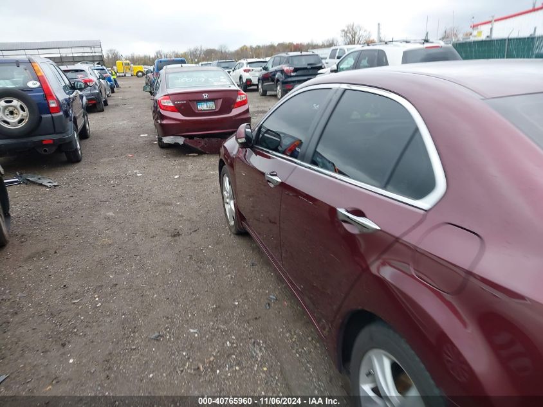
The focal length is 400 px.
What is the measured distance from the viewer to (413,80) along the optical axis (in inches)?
75.7

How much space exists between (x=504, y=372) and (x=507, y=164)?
684 mm

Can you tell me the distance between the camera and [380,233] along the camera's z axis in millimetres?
1626

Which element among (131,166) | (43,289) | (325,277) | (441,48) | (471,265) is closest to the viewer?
(471,265)

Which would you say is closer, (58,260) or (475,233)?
(475,233)

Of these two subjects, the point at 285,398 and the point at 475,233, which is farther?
the point at 285,398

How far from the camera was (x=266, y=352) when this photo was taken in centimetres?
259

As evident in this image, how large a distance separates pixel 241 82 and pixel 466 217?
67.1 ft

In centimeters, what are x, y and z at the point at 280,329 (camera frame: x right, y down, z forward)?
(7, 89, 280)

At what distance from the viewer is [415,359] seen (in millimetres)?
1433

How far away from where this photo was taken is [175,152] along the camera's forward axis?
27.5 ft

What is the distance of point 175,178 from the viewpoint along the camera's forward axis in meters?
6.58

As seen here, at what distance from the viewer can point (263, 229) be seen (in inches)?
123

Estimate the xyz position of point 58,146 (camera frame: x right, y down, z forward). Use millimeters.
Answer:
(-3697, -993, 6866)

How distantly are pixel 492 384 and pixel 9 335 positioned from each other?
10.0 feet

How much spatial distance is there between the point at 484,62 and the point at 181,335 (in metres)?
2.62

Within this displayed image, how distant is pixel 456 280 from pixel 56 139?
683cm

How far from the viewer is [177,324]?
2895 mm

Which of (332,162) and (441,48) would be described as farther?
(441,48)

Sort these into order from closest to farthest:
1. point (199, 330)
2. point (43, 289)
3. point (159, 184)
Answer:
point (199, 330), point (43, 289), point (159, 184)

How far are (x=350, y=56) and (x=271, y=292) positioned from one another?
9.81 m

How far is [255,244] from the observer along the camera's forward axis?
4.09 m

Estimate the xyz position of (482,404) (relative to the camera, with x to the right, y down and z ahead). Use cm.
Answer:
(64, 61, 120)
